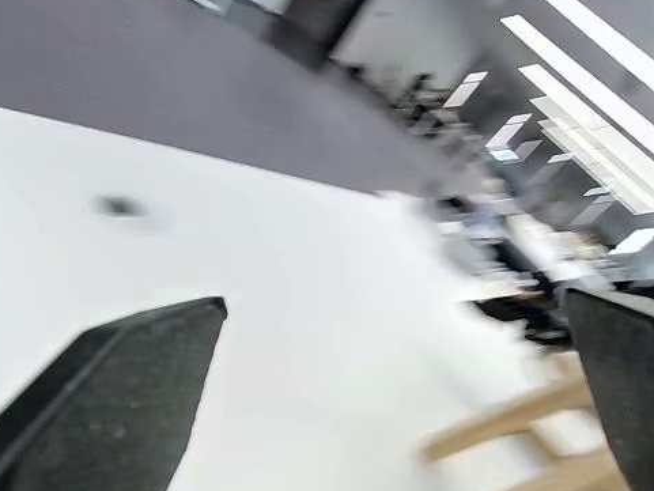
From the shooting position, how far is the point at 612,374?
0.073 m

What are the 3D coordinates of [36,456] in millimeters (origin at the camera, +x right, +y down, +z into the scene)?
(-34, 25, 50)

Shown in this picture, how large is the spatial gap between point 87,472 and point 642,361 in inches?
3.45

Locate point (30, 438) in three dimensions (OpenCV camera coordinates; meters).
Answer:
(-0.035, 0.023, 0.050)

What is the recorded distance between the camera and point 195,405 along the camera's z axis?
8.8cm

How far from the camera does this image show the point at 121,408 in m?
0.065

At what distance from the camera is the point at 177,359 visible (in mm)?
82

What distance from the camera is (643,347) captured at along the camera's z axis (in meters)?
0.064

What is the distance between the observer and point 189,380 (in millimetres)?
86

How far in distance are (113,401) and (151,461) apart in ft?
0.053

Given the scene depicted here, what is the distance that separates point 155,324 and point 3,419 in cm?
2.5

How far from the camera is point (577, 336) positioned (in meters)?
0.088

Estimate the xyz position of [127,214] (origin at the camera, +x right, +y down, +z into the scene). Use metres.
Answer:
(-0.201, -0.030, 0.446)

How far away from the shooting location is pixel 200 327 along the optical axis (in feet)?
0.300

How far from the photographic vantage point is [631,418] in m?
0.066
